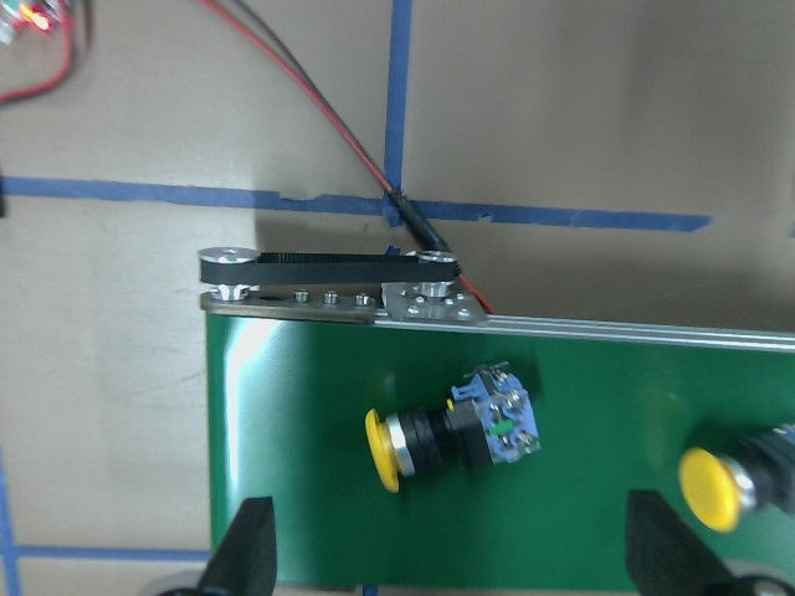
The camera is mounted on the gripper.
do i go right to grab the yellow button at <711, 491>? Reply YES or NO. YES
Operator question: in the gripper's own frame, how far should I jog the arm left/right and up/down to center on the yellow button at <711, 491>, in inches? It's 5.4 in right and 1.9 in down.
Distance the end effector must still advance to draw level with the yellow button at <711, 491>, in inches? The yellow button at <711, 491> is 4.5 in ahead.
